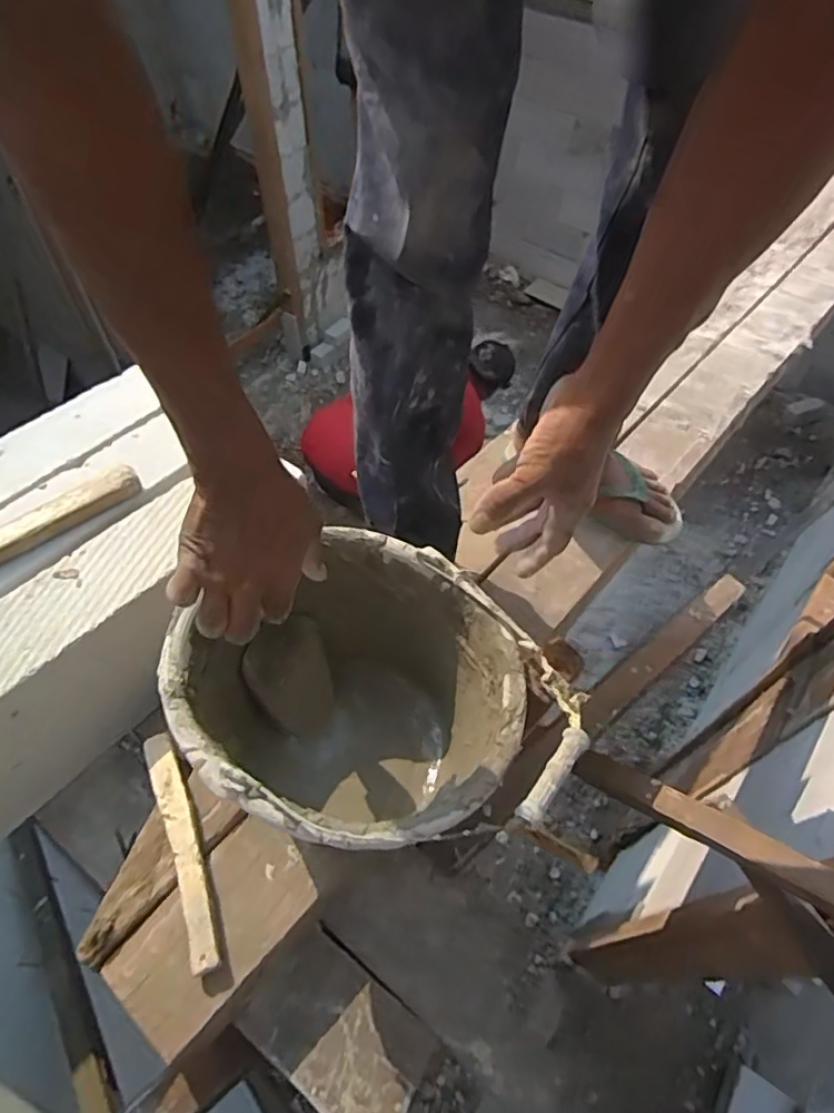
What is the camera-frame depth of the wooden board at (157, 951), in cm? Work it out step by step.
Edges: (284, 834), (147, 1040)
True size across the line of sight ~ 23.2 cm
Apparent size = sqrt((284 - 147)**2 + (1040 - 834)**2) = 247 px
Focal length ~ 640 px
Distance from the camera = focal length * true size / apparent size = 640 * 23.2 / 247 = 60.1 cm
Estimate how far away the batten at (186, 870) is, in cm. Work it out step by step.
Edges: (159, 734), (211, 971)
True size across the line of sight ~ 23.4 cm
Apparent size = sqrt((211 - 159)**2 + (971 - 734)**2) = 243 px
Distance from the camera = focal length * true size / apparent size = 640 * 23.4 / 243 = 61.6 cm
